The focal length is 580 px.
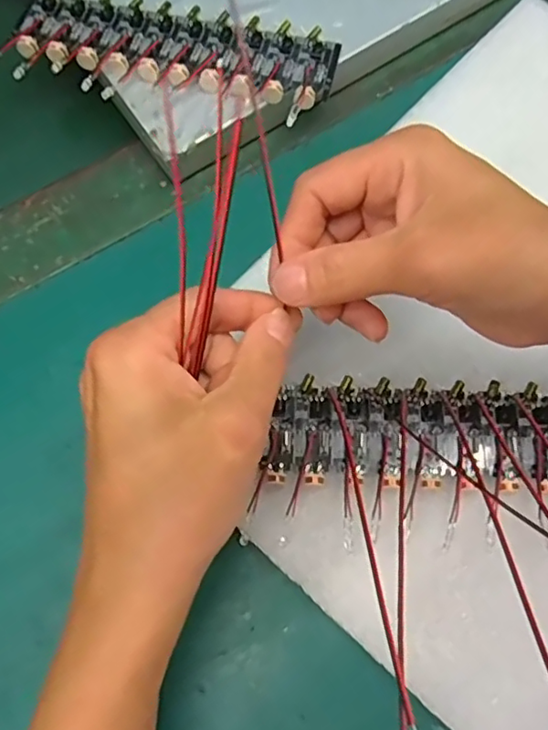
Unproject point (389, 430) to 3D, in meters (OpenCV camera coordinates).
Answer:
(0.049, 0.027, 0.246)

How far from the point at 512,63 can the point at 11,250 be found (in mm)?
276

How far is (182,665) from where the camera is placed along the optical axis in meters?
0.230

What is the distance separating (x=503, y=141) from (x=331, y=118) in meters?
0.088

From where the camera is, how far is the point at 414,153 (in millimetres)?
180

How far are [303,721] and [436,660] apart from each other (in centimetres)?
5.7

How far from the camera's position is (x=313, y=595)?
230 mm

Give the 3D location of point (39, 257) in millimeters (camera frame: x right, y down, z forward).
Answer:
(-116, -53, 287)

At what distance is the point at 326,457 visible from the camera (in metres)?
0.241

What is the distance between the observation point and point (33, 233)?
0.291 m

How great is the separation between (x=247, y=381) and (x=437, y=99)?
20.9 centimetres

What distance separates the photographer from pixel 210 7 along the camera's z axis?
302 millimetres

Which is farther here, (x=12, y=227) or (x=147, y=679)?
(x=12, y=227)

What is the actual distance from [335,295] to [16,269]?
0.582ft

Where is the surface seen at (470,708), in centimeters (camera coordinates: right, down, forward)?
(7.3, 12.8, 21.9)

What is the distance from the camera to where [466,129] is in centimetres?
29.3

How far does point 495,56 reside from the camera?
31.0 cm

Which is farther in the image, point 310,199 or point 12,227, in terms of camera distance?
point 12,227

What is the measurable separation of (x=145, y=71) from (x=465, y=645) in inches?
11.60

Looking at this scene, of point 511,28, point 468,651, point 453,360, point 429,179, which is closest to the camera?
point 429,179

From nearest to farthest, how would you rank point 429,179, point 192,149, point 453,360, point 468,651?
1. point 429,179
2. point 468,651
3. point 453,360
4. point 192,149

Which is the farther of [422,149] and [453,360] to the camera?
[453,360]

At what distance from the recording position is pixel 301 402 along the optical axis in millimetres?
248
